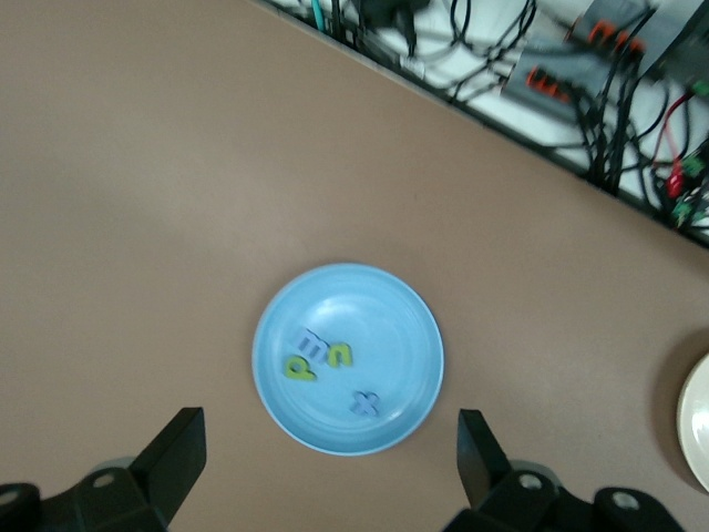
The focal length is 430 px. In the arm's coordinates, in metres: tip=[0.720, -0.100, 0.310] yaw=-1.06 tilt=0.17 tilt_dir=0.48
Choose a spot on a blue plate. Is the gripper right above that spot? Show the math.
Blue plate: at (348, 346)
Where the gripper would land: (348, 350)
Gap right in the picture ≈ 0.000 m
Gap up in the picture ≈ 0.004 m
Picture right, in the arm's axes = (cos(yaw), sin(yaw)) = (cos(-1.06), sin(-1.06)) = (0.489, -0.872)
Picture up, in the arm's axes = (-sin(yaw), cos(yaw)) = (0.872, 0.489)
Move = gap right × picture right + gap up × picture up = 0.000 × (0.489, -0.872) + 0.004 × (0.872, 0.489) = (0.003, 0.002) m
New position = tip + move = (0.720, -0.100) + (0.003, 0.002) = (0.723, -0.098) m
Distance to move = √(0.003² + 0.002²) = 0.004 m
Lined up (within 0.02 m)? 0.004 < 0.02, so yes
